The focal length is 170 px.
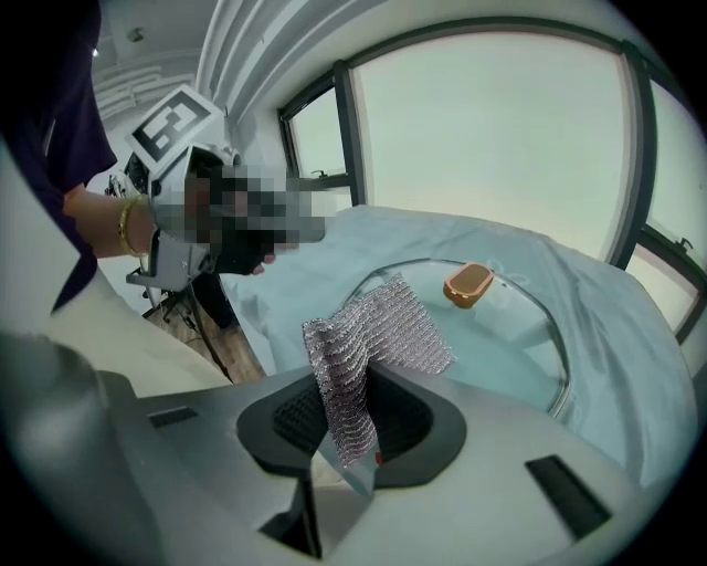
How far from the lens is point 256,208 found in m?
0.112

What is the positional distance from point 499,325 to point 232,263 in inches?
12.93

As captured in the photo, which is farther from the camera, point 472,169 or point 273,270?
point 472,169

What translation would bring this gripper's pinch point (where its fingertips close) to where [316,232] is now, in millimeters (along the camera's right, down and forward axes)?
(-26, -98, 47)

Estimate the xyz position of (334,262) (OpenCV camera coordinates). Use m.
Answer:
(-0.038, -0.039, 0.368)

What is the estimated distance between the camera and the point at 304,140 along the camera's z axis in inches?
52.85

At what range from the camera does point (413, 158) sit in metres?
0.852

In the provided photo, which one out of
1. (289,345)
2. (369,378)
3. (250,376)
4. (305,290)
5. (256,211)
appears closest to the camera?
(369,378)

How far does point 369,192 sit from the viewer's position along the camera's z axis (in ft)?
3.966

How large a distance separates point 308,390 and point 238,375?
1.288m

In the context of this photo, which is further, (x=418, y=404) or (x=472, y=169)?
(x=472, y=169)

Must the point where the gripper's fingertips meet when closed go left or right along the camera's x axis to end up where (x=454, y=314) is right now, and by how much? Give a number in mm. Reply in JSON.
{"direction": "right", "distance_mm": 147}

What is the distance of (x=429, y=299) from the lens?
0.772 ft

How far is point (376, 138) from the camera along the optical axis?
36.86 inches

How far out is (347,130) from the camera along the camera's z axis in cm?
94.4

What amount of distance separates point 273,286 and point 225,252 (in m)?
0.183

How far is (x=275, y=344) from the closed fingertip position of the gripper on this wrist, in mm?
137

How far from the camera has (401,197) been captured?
3.447ft

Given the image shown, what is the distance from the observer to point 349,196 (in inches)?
51.77

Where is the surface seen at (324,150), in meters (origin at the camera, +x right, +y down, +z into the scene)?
(-0.239, -1.148, 1.260)

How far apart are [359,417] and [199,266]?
173 mm

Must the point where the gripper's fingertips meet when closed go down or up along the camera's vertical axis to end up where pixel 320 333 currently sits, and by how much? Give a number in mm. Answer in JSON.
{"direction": "up", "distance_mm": 26}

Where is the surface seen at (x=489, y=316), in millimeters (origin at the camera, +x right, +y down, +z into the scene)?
(189, 50, 187)

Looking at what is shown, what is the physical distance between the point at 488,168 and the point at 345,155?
94.5 centimetres

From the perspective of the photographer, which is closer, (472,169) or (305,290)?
(305,290)

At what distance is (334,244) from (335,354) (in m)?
0.403

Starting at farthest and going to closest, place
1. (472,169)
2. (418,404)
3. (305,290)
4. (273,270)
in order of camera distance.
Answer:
(472,169) > (273,270) > (305,290) > (418,404)
